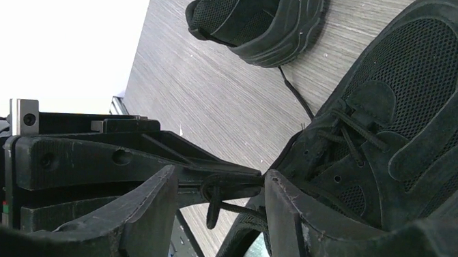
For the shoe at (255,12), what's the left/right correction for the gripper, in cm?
Right 2.8 cm.
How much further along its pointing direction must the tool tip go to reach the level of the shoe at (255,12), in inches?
6.3 in.
